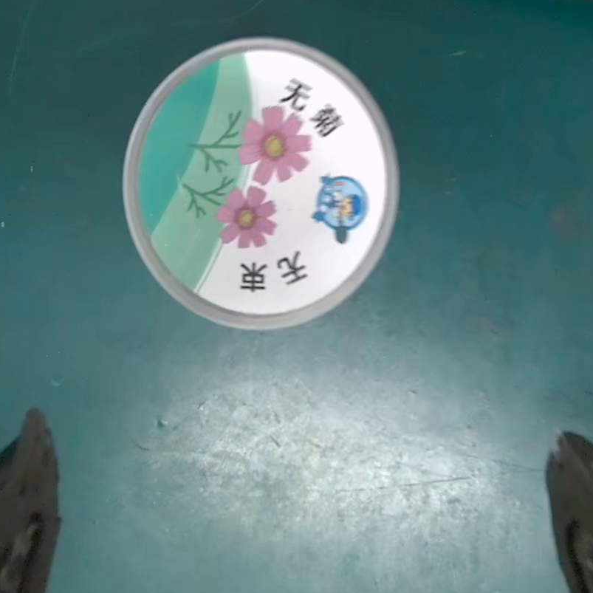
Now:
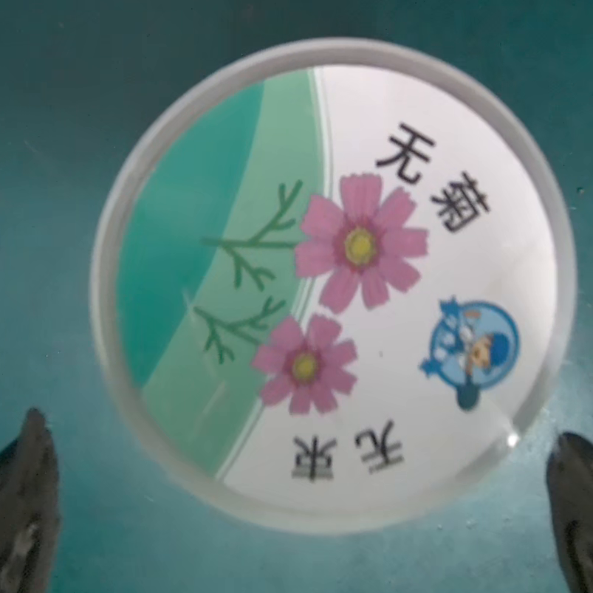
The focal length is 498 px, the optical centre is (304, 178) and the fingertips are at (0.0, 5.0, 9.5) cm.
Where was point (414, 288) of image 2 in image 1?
[305, 169]
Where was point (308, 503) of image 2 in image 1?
[251, 307]
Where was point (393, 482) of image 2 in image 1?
[302, 291]
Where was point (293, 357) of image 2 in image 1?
[239, 212]
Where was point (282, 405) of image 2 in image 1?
[233, 242]
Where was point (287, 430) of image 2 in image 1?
[237, 259]
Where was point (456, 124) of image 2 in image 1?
[323, 79]
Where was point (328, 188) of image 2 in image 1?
[255, 114]
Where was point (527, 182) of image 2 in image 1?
[363, 110]
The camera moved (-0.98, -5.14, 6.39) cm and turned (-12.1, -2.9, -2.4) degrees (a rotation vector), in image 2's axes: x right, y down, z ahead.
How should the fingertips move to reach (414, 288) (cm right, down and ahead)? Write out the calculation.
Match in image 1: (305, 169)
Lens distortion: small
Without the rotation = (305, 169) rotated by (12.1, 2.9, 2.4) degrees = (333, 62)
Parallax in y = 62 - 288 = -226 px
Pixels from centre = 62 - 178 = -116 px
Depth = (focal length * move down - pixels from centre * move ahead) / parallax = (498 * (-5.14) - (-116) * 6.39) / (-226) = (-2559.72 - (-741.24)) / (-226) = -1818.48 / (-226) = 8.0 cm
Right of the camera = (x - centre x) * depth / focal length = (414 - 304) * 8.0 / 498 = 1.8 cm
Down from the camera = (y - centre y) * depth / focal length = (288 - 178) * 8.0 / 498 = 1.8 cm
Offset = (right, down, depth) - fingertips = (1.8, 1.8, 8.0) - (0.0, 5.0, 9.5) = (1.8, -3.2, -1.5) cm
Between the fingers? no
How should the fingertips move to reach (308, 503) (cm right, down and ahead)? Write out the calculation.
Match in image 1: (251, 307)
Lens distortion: small
Without the rotation = (251, 307) rotated by (12.1, 2.9, 2.4) degrees = (275, 197)
Parallax in y = 197 - 503 = -306 px
Pixels from centre = 197 - 178 = 19 px
Depth = (focal length * move down - pixels from centre * move ahead) / parallax = (498 * (-5.14) - 19 * 6.39) / (-306) = (-2559.72 - 121.41) / (-306) = -2681.13 / (-306) = 8.8 cm
Right of the camera: about 0.1 cm
Down from the camera: about 5.4 cm
Offset = (right, down, depth) - fingertips = (0.1, 5.4, 8.8) - (0.0, 5.0, 9.5) = (0.1, 0.4, -0.7) cm
Between the fingers? yes
